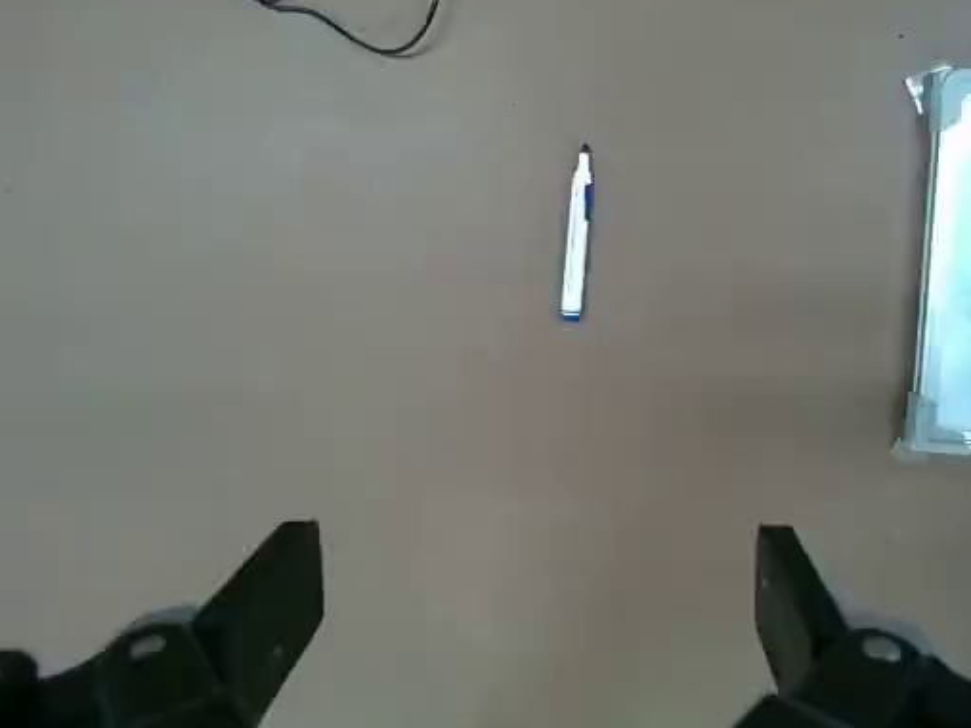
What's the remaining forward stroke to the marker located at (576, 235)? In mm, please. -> About 433 millimetres.
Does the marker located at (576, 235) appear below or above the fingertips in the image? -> Above.
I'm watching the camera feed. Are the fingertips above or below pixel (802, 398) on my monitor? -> Below.
